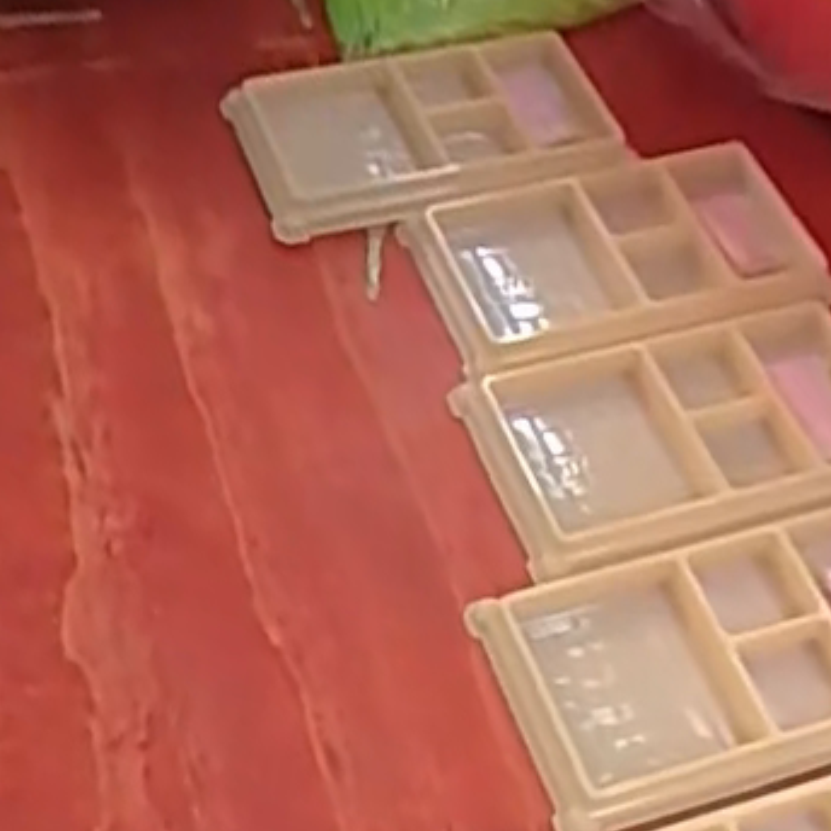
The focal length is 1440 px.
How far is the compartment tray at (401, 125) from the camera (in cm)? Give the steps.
Opposite edges: (249, 167), (597, 92)
Real size ≈ 13.0 cm
Size in the image = √((597 - 249)² + (167 - 92)²) = 356 px
Distance = focal length · real size / size in the image = 1440 · 13.0 / 356 = 52.6 cm
